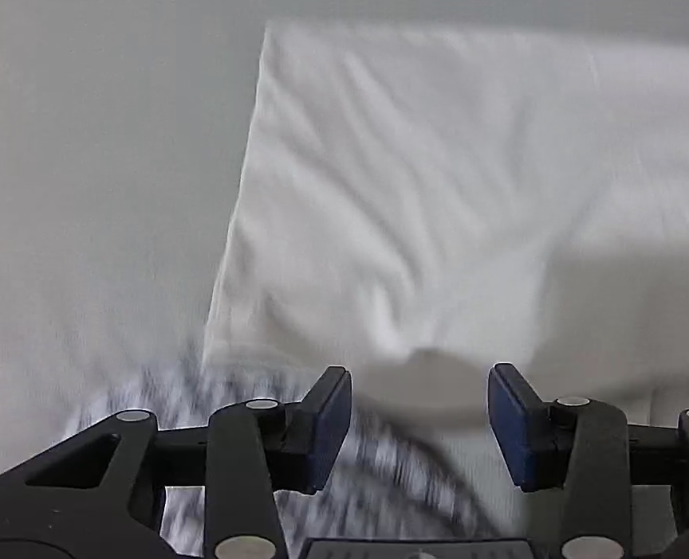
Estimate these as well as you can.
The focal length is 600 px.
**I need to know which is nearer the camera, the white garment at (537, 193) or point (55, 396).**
point (55, 396)

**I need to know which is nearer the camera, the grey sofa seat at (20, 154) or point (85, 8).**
the grey sofa seat at (20, 154)

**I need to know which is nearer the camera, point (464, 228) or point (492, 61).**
point (464, 228)

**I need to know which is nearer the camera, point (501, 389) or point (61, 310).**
point (501, 389)

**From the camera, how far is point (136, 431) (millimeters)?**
94 millimeters

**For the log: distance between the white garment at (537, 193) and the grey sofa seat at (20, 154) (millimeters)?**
324 millimeters

